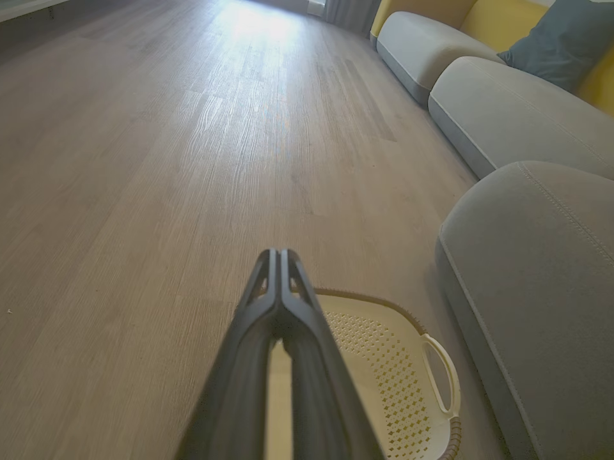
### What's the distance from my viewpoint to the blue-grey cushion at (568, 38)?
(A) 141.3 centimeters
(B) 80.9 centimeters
A

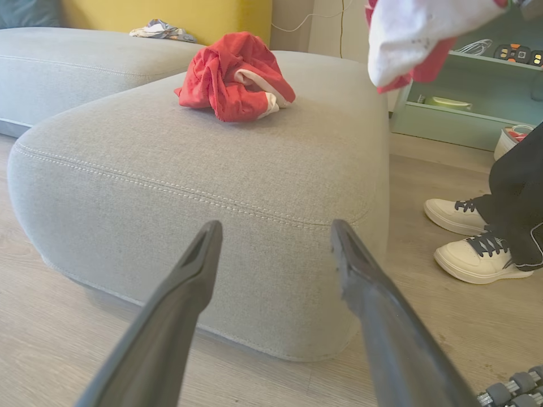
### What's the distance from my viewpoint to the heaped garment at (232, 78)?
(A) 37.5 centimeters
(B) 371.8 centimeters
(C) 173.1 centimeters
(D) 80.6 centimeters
A

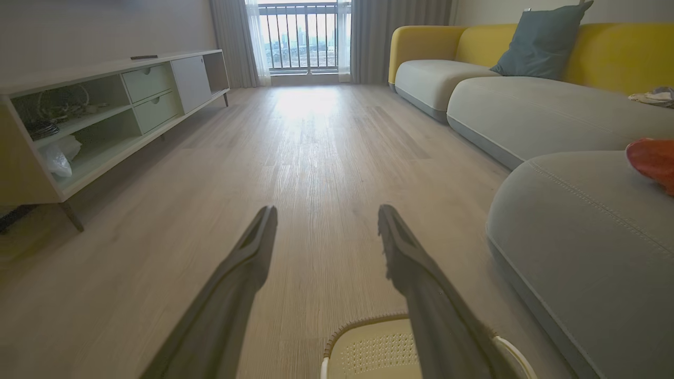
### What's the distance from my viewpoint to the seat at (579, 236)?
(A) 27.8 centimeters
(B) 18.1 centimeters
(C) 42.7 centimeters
C

